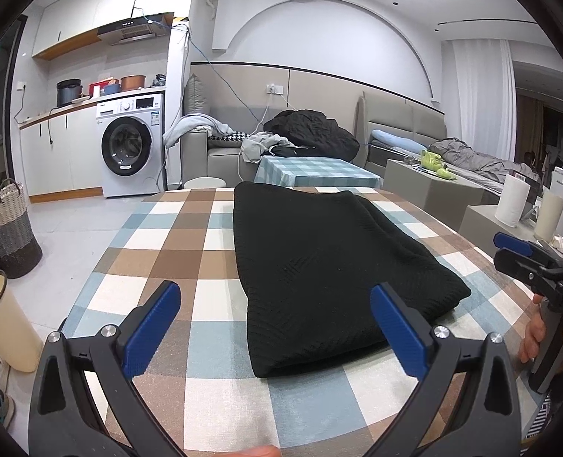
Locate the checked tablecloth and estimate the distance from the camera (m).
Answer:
[170, 258], 0.311 m

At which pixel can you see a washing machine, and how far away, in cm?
(130, 147), 176.8 cm

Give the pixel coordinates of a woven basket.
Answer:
(8, 229)

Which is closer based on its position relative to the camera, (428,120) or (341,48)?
(341,48)

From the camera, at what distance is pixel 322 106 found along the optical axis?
8.486 ft

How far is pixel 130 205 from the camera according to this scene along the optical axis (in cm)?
178.3

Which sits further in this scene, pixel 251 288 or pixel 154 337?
pixel 251 288

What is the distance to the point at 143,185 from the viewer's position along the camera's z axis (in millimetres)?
1934

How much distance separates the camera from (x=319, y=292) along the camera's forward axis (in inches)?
9.83

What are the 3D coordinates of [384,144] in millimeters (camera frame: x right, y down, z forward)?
(1394, -1100, 2670)

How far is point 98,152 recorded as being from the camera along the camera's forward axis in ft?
5.548

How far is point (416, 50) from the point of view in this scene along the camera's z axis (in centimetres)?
247.0

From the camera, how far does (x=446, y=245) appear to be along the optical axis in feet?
1.336

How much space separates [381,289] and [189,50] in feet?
9.259

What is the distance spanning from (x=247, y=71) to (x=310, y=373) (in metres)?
2.812

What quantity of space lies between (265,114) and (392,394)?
8.978 ft

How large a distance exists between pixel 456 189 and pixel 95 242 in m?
2.218

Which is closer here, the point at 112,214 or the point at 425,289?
the point at 425,289

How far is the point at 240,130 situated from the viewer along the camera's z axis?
7.819ft

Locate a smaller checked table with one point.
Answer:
(311, 169)

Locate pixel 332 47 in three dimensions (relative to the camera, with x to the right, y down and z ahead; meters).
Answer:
(0.714, -2.402, 2.271)

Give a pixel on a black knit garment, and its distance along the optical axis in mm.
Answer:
(318, 265), 293 mm
